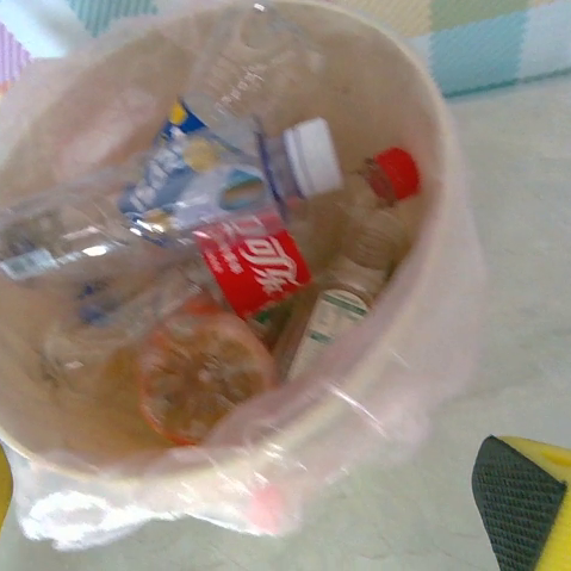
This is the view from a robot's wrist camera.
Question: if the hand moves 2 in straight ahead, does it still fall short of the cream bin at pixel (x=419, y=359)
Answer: Yes

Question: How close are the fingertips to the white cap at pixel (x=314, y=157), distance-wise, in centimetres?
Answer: Approximately 14.7 cm.

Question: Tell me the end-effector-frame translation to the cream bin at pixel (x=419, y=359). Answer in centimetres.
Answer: It's 6.2 cm to the right, 2.1 cm down and 6.7 cm forward.

